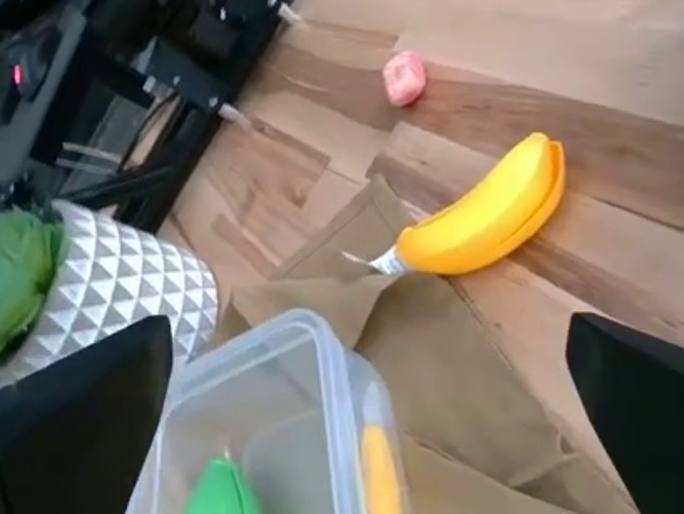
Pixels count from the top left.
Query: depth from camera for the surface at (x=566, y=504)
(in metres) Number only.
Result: 0.216
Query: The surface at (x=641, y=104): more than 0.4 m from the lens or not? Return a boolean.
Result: False
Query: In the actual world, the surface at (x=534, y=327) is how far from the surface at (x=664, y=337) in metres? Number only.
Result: 0.053
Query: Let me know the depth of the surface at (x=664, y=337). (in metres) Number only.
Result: 0.219
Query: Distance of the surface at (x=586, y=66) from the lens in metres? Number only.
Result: 0.282
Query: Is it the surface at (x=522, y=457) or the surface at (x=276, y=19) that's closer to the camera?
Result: surface at (x=522, y=457)
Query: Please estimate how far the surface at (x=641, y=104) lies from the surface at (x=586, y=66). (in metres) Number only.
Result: 0.040
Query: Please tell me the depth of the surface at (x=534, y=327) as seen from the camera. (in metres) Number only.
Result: 0.255
